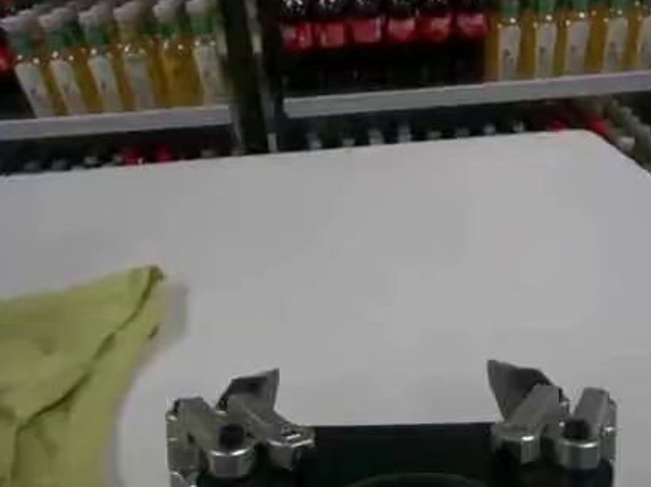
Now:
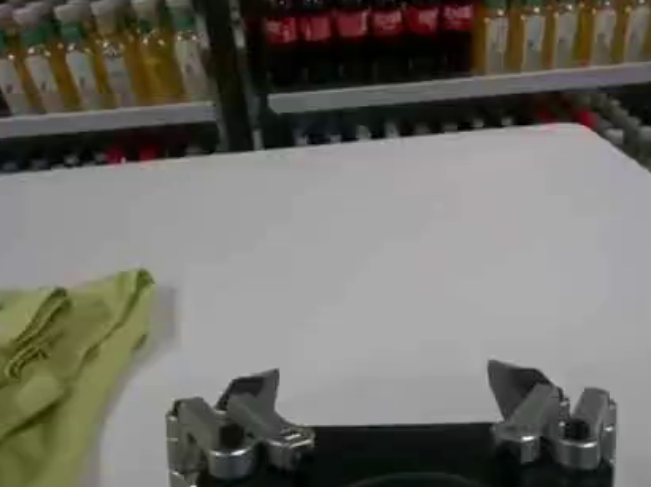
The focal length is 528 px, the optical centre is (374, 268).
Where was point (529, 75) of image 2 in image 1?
[540, 82]
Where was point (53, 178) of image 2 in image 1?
[72, 178]
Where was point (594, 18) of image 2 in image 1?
[606, 26]
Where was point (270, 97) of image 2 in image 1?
[285, 102]
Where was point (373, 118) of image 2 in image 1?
[386, 123]
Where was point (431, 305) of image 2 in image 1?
[436, 303]
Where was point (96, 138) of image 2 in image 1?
[114, 140]
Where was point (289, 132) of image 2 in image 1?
[303, 136]
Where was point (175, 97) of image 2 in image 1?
[193, 101]
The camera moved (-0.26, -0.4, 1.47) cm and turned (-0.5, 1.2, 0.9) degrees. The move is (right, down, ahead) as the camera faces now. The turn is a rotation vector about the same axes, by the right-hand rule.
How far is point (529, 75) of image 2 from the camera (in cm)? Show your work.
Match in image 1: (540, 82)
Lens distortion: small
Corrected for the turn = (540, 82) rotated by (0.5, -1.2, -0.9) degrees = (525, 75)
Disparity in x = 525 - 529 = -4 px, too small to triangulate
Depth ≈ 108.7 cm
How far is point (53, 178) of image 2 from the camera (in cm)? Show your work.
Match in image 1: (72, 178)
Lens distortion: small
Corrected for the turn = (72, 178) rotated by (0.5, -1.2, -0.9) degrees = (55, 177)
Disparity in x = 55 - 53 = 2 px, too small to triangulate
Depth ≈ 60.7 cm
